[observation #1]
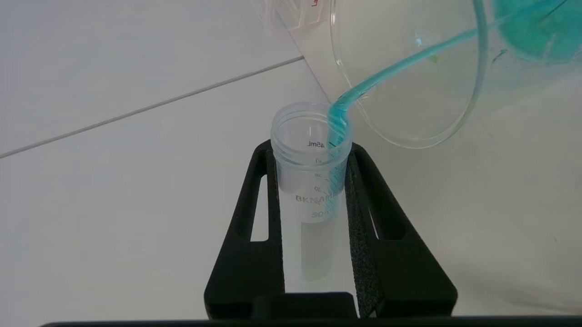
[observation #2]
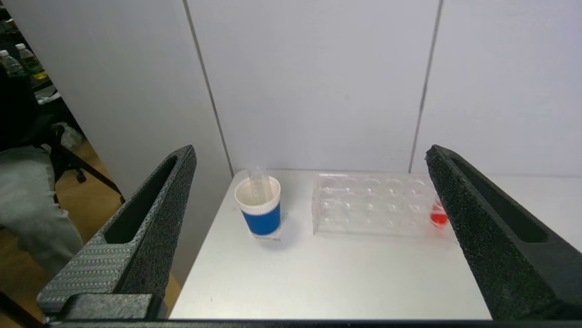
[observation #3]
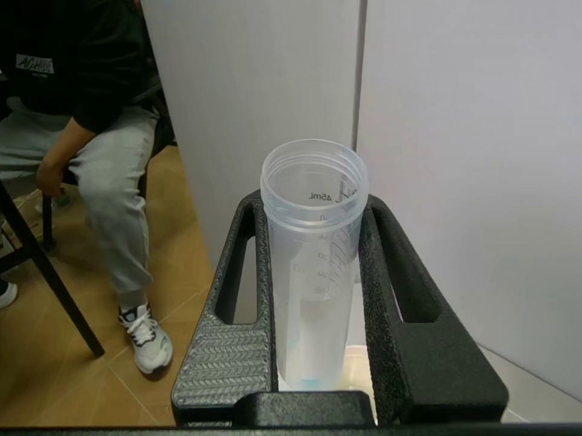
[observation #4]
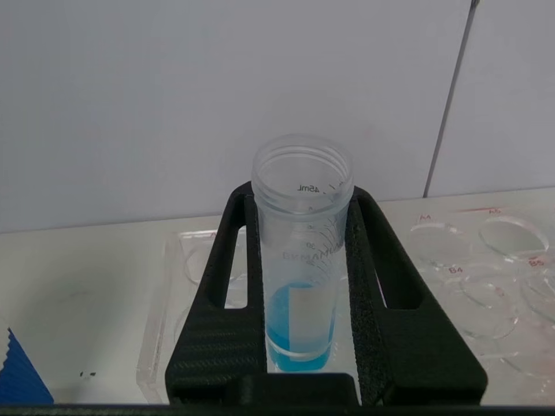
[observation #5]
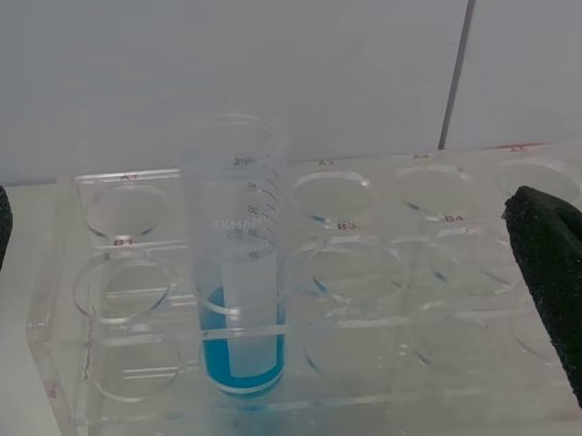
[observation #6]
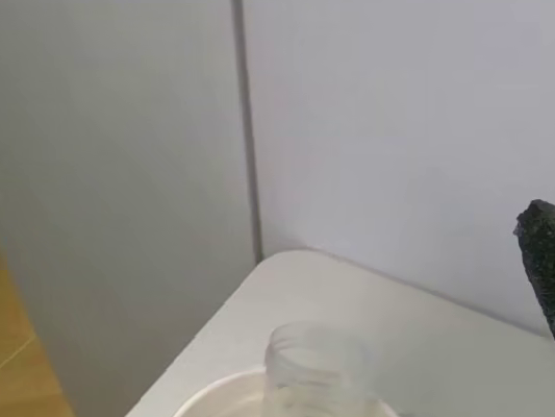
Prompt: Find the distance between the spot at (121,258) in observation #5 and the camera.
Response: 29.0 centimeters.

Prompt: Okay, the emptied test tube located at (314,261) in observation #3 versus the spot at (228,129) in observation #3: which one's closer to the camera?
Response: The emptied test tube located at (314,261) in observation #3.

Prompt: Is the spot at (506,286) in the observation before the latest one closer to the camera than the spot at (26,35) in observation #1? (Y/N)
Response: Y.

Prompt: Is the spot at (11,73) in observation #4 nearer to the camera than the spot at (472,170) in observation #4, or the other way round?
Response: The spot at (11,73) in observation #4.

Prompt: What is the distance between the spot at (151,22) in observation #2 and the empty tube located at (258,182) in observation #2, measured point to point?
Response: 35.4 centimeters.

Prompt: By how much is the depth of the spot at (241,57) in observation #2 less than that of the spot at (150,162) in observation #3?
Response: 183.6 centimeters.

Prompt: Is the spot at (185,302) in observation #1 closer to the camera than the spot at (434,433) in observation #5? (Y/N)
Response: N.

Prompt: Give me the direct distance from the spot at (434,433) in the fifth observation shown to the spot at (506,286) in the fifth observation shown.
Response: 7.1 centimeters.

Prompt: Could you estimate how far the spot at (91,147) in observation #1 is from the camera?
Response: 35.2 centimeters.

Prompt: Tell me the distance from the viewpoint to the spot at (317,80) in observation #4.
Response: 25.7 centimeters.

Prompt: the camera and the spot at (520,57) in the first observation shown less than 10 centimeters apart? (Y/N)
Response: N.

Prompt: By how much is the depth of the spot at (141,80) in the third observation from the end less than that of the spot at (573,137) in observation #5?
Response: 14.3 centimeters.

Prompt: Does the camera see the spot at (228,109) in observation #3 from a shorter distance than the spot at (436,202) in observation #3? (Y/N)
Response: N.

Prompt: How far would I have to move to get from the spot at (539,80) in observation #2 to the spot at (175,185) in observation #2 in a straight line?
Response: 59.4 centimeters.

